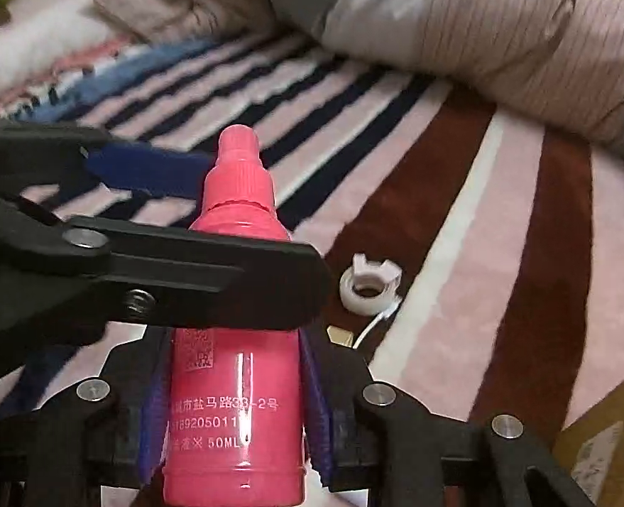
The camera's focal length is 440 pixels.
Can you tell how far the spot at (243, 438) is from the camera? Report lengths in centimeters. Leave out the unit. Answer: 8.5
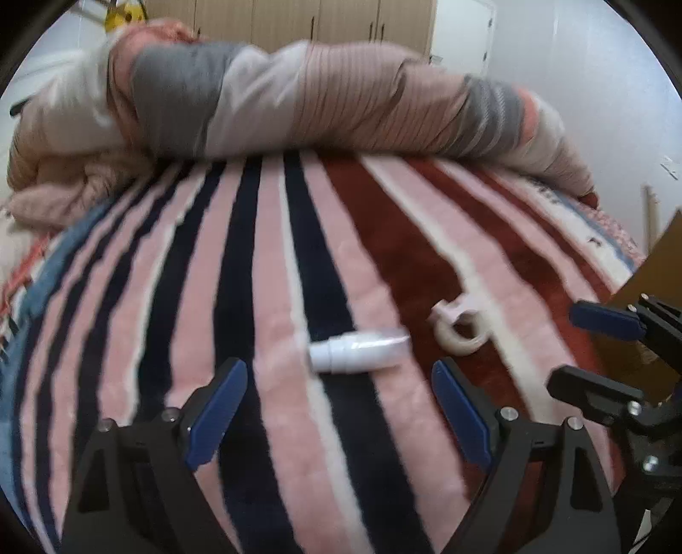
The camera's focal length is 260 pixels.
Can you tell how far the spot at (329, 184) is from the camera? Report lengths in centimeters. Leave out the unit. Answer: 35.6
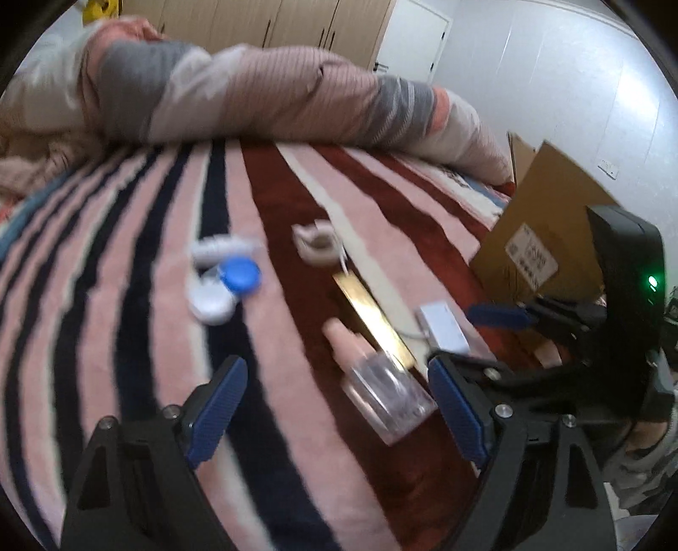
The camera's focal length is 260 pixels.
Can you tell how far the spot at (388, 277) is from the camera? Report lengths in centimeters. Leave out the unit. Answer: 23.9
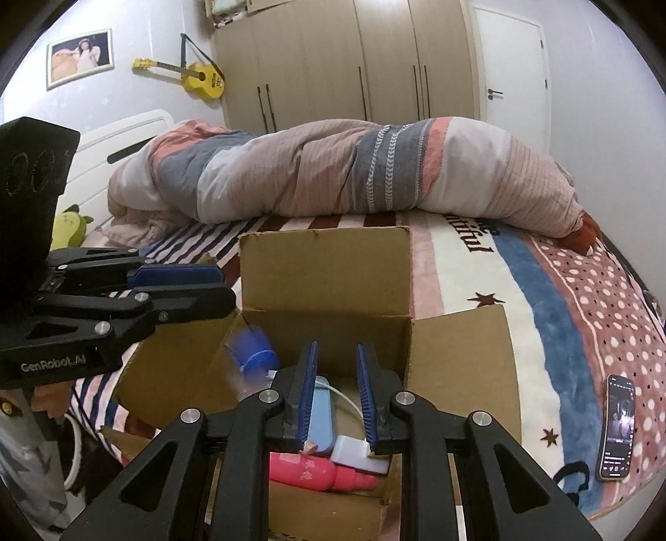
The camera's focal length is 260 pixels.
Can you tell how far the spot at (388, 143) is from the camera? Report lengths in centimeters. Leave out the unit. Answer: 46.9
